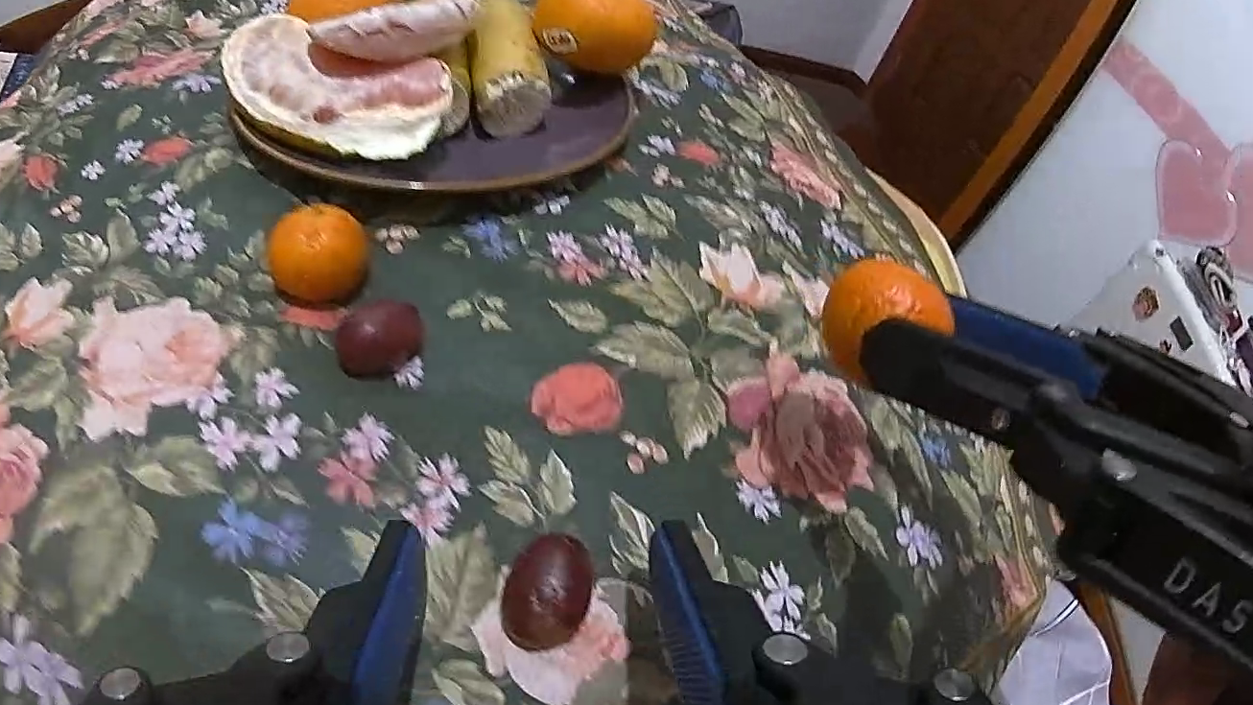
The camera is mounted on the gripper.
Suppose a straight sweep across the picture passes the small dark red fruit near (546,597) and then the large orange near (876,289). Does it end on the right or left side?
Right
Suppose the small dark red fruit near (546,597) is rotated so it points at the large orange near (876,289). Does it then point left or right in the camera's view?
Right
